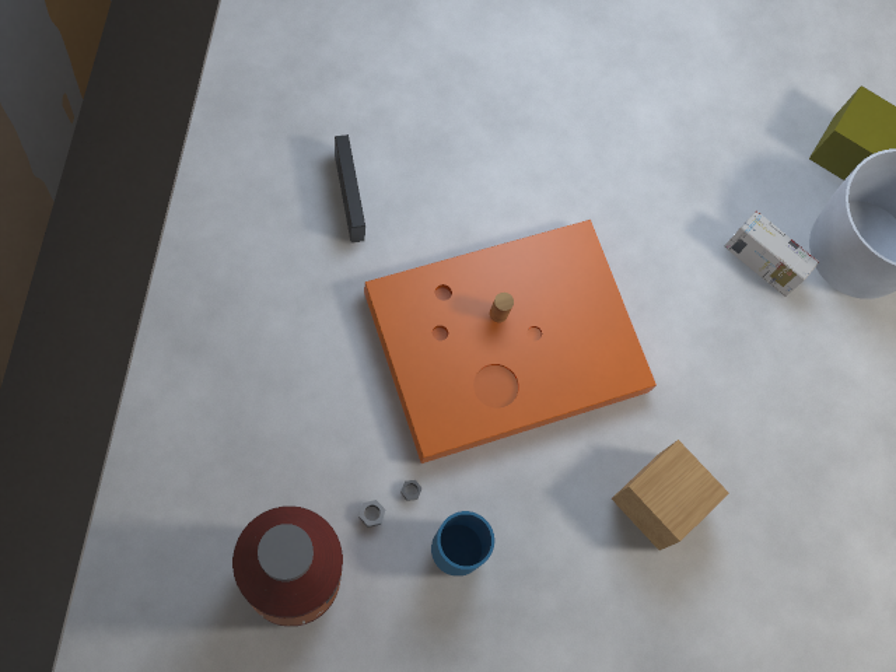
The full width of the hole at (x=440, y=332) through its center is 12 mm.
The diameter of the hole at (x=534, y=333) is 11 mm.
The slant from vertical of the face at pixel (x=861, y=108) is 90°.
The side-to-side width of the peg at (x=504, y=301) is 14 mm.
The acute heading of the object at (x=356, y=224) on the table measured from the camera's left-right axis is 79°.
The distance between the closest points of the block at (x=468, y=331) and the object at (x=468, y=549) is 45 mm.
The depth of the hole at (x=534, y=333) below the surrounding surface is 3 mm.
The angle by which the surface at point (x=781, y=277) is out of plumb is 0°.
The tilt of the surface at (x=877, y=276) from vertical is 4°.
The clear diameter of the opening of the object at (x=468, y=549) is 33 mm.
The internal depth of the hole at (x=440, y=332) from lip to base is 5 mm.
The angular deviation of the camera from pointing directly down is 19°.
